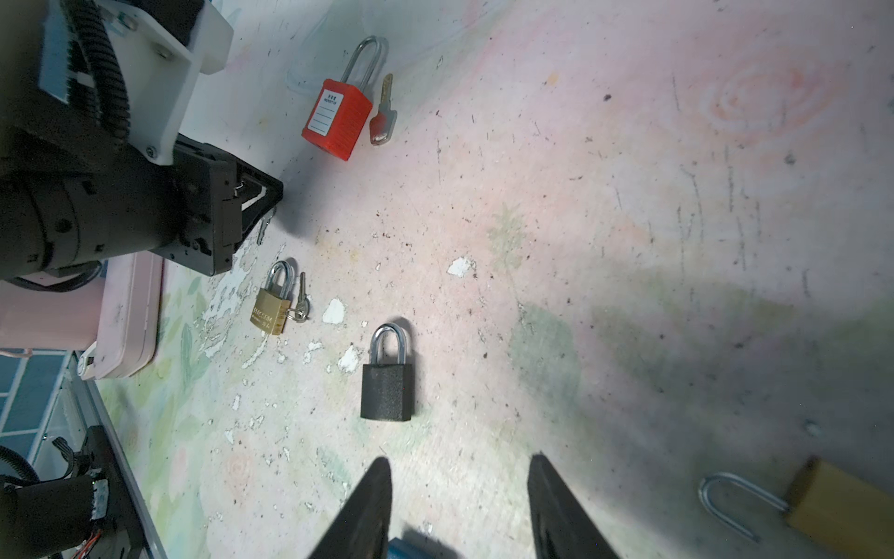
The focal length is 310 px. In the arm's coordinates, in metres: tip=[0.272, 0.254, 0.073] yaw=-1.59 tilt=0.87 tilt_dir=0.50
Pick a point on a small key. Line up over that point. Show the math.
Small key: at (383, 121)
Going straight down, the gripper lands at: (517, 440)
Error right in the picture: about -0.087 m
Error up in the picture: about 0.195 m
Picture right, in the arm's axes = (cos(yaw), sin(yaw)) = (cos(-1.59), sin(-1.59)) = (-0.019, -1.000)
Picture up, in the arm's axes = (-sin(yaw), cos(yaw)) = (1.000, -0.019)
Move = error right * picture right + error up * picture up = -0.087 * (-0.019, -1.000) + 0.195 * (1.000, -0.019) = (0.197, 0.083) m
Target = tip + move = (0.272, 0.254) + (0.197, 0.083) = (0.469, 0.337) m
Distance to move = sqrt(0.197^2 + 0.083^2) = 0.214 m
Lined up to begin with (within 0.02 m)? 0.214 >= 0.02, so no
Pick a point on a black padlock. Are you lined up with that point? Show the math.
Black padlock: at (386, 392)
Going straight down, the gripper lands at: (517, 440)
Error right in the picture: about -0.069 m
Error up in the picture: about 0.019 m
Picture right, in the arm's axes = (cos(yaw), sin(yaw)) = (cos(-1.59), sin(-1.59)) = (-0.019, -1.000)
Picture up, in the arm's axes = (-sin(yaw), cos(yaw)) = (1.000, -0.019)
Move = error right * picture right + error up * picture up = -0.069 * (-0.019, -1.000) + 0.019 * (1.000, -0.019) = (0.020, 0.069) m
Target = tip + move = (0.272, 0.254) + (0.020, 0.069) = (0.292, 0.323) m
Distance to move = sqrt(0.020^2 + 0.069^2) = 0.072 m
Lined up (within 0.02 m)? 0.072 >= 0.02, so no
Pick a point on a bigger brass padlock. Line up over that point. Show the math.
Bigger brass padlock: at (271, 303)
Going straight down, the gripper lands at: (517, 440)
Error right in the picture: about -0.189 m
Error up in the picture: about 0.079 m
Picture right, in the arm's axes = (cos(yaw), sin(yaw)) = (cos(-1.59), sin(-1.59)) = (-0.019, -1.000)
Picture up, in the arm's axes = (-sin(yaw), cos(yaw)) = (1.000, -0.019)
Move = error right * picture right + error up * picture up = -0.189 * (-0.019, -1.000) + 0.079 * (1.000, -0.019) = (0.083, 0.187) m
Target = tip + move = (0.272, 0.254) + (0.083, 0.187) = (0.355, 0.441) m
Distance to move = sqrt(0.083^2 + 0.187^2) = 0.205 m
Lined up to begin with (within 0.02 m)? 0.205 >= 0.02, so no
